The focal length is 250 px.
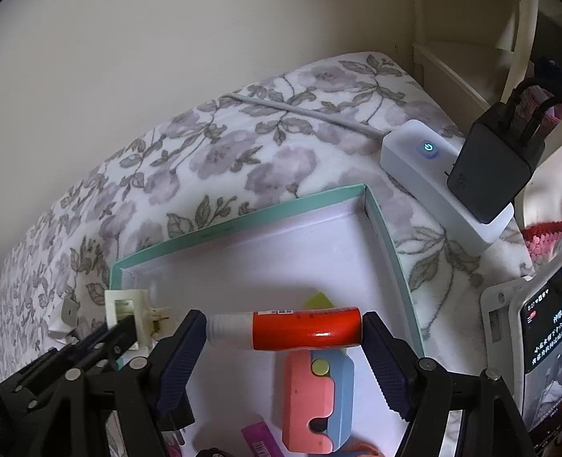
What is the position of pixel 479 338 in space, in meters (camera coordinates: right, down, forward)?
(0.138, 0.072, 0.117)

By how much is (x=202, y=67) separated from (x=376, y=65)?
237mm

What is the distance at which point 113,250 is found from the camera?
0.244 metres

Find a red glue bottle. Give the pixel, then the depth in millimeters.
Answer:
(308, 327), 102 millimeters

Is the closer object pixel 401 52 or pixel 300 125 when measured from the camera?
pixel 300 125

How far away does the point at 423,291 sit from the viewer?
14.5 cm

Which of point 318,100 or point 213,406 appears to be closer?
point 213,406

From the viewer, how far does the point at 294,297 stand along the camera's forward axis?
0.166m

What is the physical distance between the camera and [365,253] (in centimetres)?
16.7

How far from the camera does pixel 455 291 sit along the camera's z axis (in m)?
0.138

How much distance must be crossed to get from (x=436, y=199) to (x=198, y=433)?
251 mm

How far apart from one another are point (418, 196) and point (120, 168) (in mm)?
385

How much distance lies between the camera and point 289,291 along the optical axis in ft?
0.555

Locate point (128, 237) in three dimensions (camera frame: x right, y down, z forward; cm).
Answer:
(-17.3, 0.8, 24.3)

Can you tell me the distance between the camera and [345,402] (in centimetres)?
11.3

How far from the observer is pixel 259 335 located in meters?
0.103

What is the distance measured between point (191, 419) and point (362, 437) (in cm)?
12.5

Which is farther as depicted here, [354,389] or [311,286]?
[311,286]
